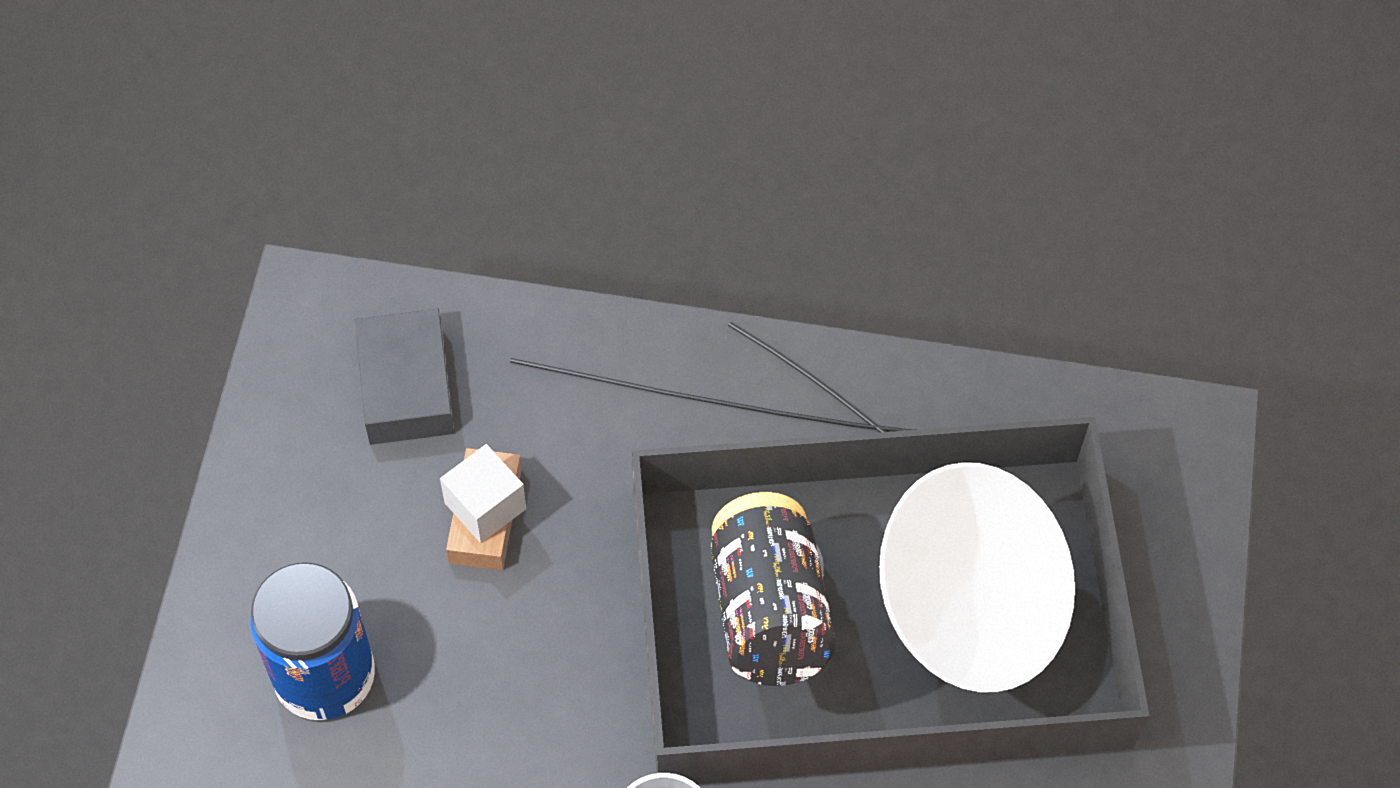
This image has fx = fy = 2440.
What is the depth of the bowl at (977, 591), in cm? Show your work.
Actual span ~ 17.8 cm
Edge pixels: (977, 464), (977, 690)
Apparent span = 690 - 464 = 226 px
Distance = focal length * actual span / apparent span = 2440 * 17.8 / 226 = 192.2 cm
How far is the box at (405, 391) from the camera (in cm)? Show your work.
Actual span ~ 10.9 cm
Edge pixels: (396, 314), (411, 438)
Apparent span = sqrt((411 - 396)**2 + (438 - 314)**2) = 125 px
Distance = focal length * actual span / apparent span = 2440 * 10.9 / 125 = 212.8 cm
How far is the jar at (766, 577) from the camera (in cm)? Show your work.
Actual span ~ 15.4 cm
Edge pixels: (750, 494), (788, 684)
Apparent span = sqrt((788 - 750)**2 + (684 - 494)**2) = 194 px
Distance = focal length * actual span / apparent span = 2440 * 15.4 / 194 = 193.7 cm
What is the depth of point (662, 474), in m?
2.011
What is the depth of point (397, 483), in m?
2.046
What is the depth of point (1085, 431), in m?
2.008
